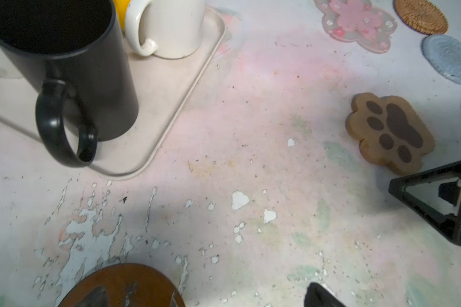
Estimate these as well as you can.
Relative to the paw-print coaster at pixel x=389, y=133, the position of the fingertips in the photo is lower.
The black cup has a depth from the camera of 0.12 metres.
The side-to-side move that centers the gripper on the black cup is 0.09 metres left.
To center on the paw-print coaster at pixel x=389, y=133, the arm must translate right.
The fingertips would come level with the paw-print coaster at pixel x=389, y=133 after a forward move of 0.21 metres.
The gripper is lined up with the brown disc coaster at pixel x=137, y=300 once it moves 0.06 metres left and 0.07 metres down.
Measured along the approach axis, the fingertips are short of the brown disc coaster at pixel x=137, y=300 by 0.04 metres.
